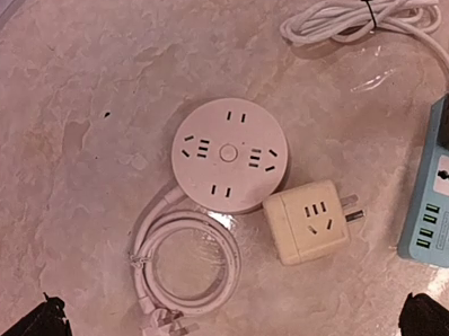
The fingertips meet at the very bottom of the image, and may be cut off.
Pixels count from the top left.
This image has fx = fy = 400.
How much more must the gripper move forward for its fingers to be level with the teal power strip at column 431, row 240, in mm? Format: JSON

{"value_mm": 163}

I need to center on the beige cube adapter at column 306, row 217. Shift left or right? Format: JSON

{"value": "right"}

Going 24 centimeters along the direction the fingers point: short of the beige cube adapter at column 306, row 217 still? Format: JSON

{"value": false}

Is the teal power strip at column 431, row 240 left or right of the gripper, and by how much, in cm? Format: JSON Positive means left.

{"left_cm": -17.2}

